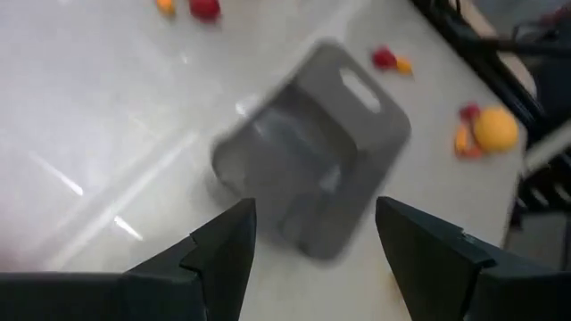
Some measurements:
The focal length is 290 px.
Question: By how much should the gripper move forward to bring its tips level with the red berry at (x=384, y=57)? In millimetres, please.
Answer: 358 millimetres in the pointing direction.

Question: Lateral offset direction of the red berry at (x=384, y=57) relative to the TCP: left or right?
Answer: Right.

